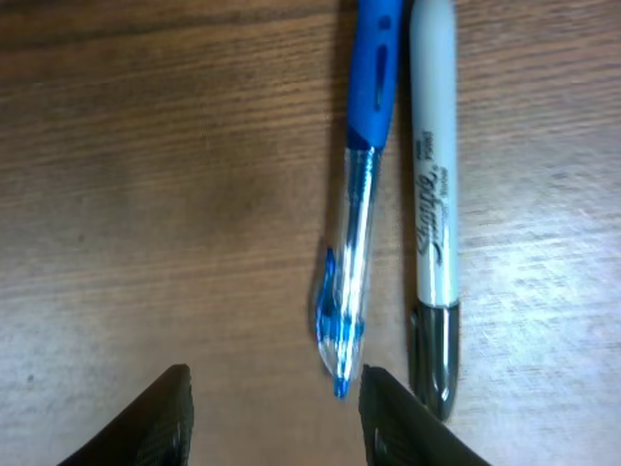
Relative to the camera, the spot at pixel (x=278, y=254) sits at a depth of 5.4 inches.
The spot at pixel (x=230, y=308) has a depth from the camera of 5.7 inches.
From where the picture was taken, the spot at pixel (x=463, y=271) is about 5.5 inches away.
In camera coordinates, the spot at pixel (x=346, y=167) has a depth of 4.7 inches.
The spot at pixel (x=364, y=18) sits 4.1 inches from the camera.
